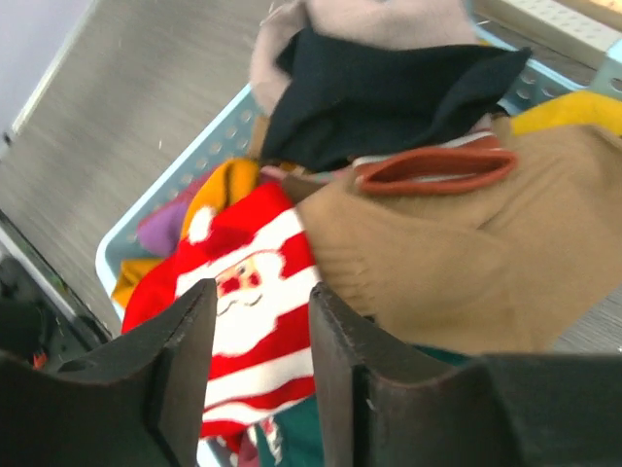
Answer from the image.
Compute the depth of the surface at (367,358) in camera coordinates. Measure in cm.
8.1 cm, roughly.
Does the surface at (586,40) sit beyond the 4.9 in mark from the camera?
yep
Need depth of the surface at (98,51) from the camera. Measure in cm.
46.9 cm, roughly.
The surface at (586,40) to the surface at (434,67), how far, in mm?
Around 76 mm, point to point.
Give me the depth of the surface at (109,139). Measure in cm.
Its depth is about 42.7 cm.
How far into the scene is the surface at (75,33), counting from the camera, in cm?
Its depth is about 49.7 cm.
